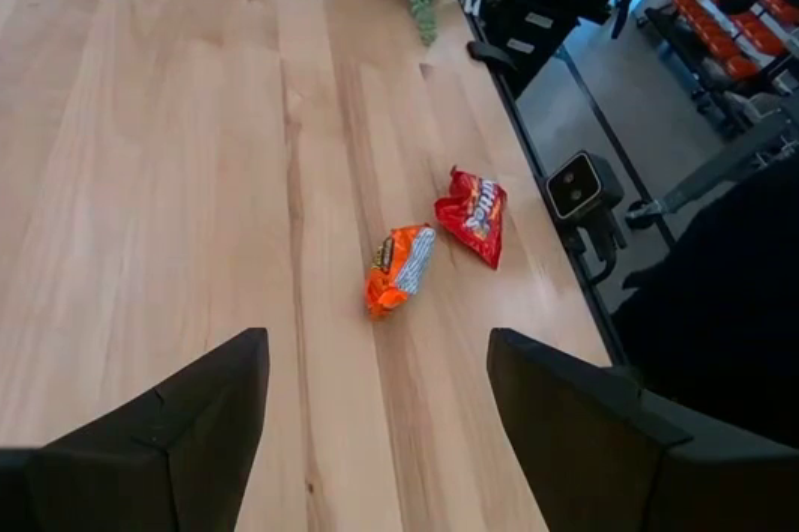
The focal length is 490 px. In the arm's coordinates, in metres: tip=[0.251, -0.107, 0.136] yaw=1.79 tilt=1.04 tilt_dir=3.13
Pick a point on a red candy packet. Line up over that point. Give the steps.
Red candy packet: at (470, 208)
Going straight down, the gripper lands at: (248, 491)
Error right in the picture ≈ 0.138 m
Error up in the picture ≈ 0.201 m
Picture right, in the arm's axes = (cos(yaw), sin(yaw)) = (cos(1.79), sin(1.79)) = (-0.217, 0.976)
Picture up, in the arm's axes = (-sin(yaw), cos(yaw)) = (-0.976, -0.217)
Move = error right × picture right + error up × picture up = 0.138 × (-0.217, 0.976) + 0.201 × (-0.976, -0.217) = (-0.226, 0.091) m
New position = tip + move = (0.251, -0.107) + (-0.226, 0.091) = (0.025, -0.016) m
Distance to move = √((-0.226)² + 0.091²) = 0.244 m
Lined up already (within 0.02 m)? 0.244 ≥ 0.02, so no
